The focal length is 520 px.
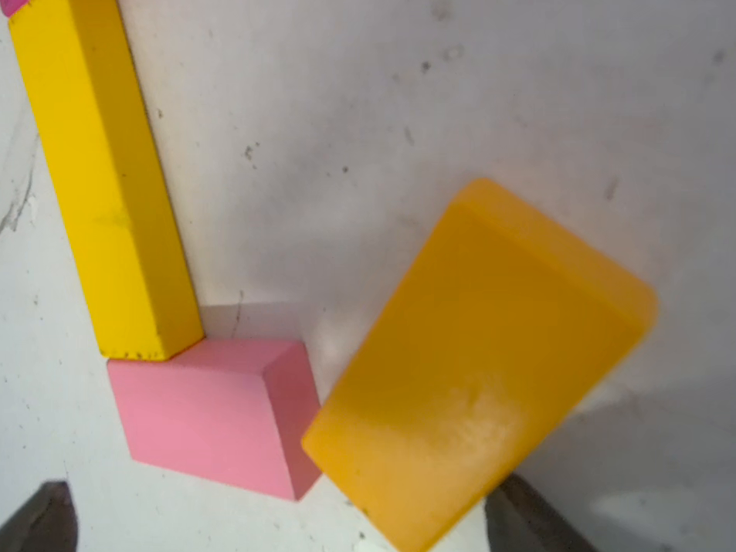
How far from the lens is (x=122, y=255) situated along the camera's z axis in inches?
4.89

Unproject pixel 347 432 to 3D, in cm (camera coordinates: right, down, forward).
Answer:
(-0.5, 2.8, 10.5)

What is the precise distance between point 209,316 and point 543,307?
8.8 centimetres

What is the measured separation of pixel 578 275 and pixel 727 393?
0.094 feet

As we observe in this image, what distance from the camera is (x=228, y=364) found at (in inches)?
4.72

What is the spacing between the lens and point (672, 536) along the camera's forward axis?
9.9 cm

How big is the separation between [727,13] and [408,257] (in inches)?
2.24

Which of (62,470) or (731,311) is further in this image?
(62,470)

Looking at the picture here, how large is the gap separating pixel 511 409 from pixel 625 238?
0.030 metres

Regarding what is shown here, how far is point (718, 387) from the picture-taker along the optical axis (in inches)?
3.47

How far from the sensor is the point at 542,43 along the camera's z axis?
0.082 meters

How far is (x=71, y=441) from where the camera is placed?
0.199m

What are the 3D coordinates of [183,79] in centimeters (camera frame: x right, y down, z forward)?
(-4.5, -4.4, 11.7)

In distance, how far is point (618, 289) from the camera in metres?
0.082

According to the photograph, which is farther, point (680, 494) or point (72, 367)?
point (72, 367)

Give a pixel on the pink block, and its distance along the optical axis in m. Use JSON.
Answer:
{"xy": [218, 423], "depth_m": 0.124}

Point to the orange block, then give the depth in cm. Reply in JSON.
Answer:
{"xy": [480, 369], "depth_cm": 8.8}

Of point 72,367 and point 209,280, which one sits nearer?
point 209,280

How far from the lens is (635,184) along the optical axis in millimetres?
83
